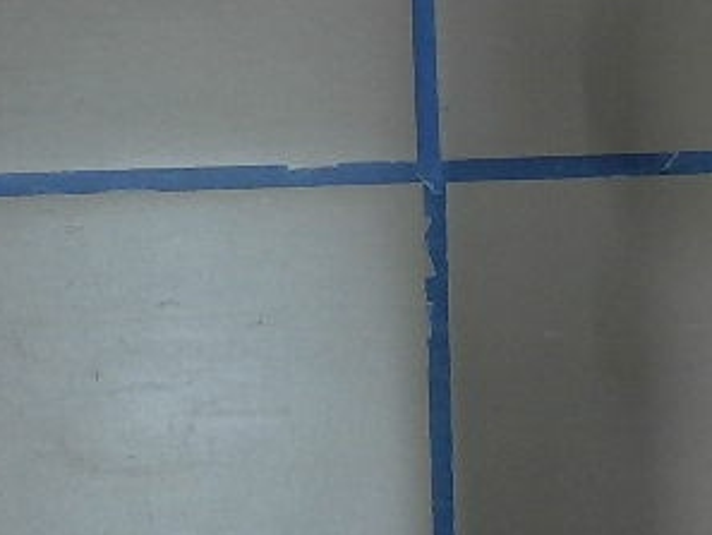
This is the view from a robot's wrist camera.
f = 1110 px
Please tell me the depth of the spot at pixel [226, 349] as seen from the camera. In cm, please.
49.8 centimeters
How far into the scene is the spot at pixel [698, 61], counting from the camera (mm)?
473 millimeters
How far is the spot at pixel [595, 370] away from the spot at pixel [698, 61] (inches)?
5.6 inches
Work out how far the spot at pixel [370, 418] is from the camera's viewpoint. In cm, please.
50.2 centimeters
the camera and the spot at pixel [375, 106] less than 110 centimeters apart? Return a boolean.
true
